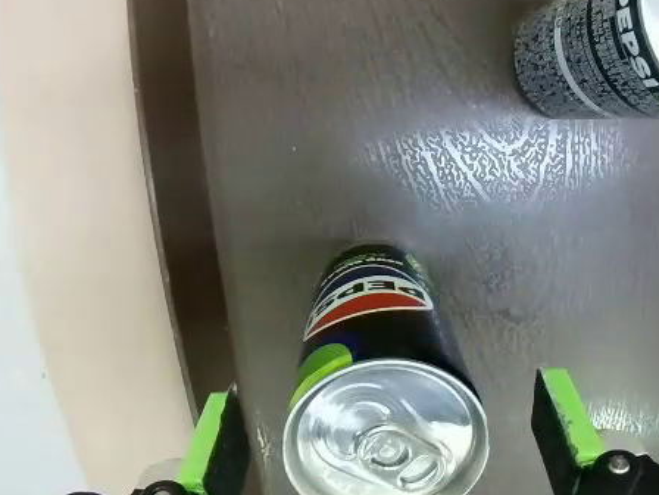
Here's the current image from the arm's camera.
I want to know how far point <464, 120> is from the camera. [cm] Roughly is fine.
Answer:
22 centimetres
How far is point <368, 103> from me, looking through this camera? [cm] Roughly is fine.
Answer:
22 centimetres
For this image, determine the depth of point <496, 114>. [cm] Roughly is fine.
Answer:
22 centimetres
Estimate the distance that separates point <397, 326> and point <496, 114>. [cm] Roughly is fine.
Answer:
12 centimetres
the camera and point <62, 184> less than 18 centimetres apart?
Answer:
no
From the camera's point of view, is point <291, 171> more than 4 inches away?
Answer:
yes
